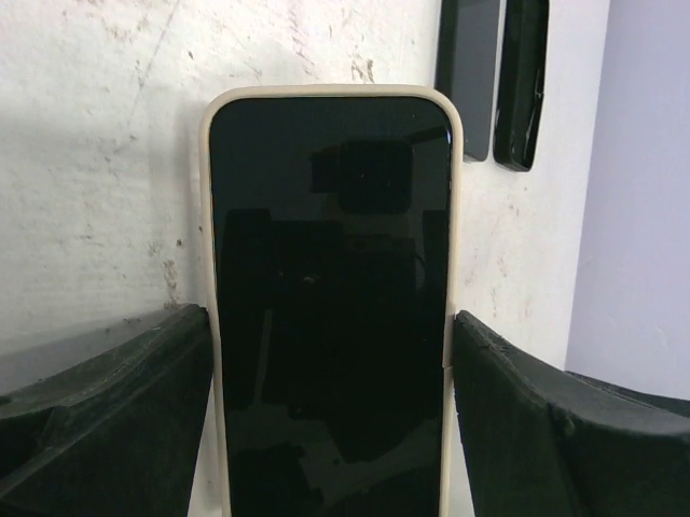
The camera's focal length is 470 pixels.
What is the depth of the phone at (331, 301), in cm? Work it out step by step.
Physical span ≈ 7.2 cm
Opposite edges: (208, 301), (452, 301)
Span in pixels = 452 - 208 = 244 px
Depth = focal length × physical span / span in pixels = 470 × 7.2 / 244 = 13.9 cm
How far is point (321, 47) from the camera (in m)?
0.185
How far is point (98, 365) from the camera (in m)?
0.094
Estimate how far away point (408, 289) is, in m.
0.138
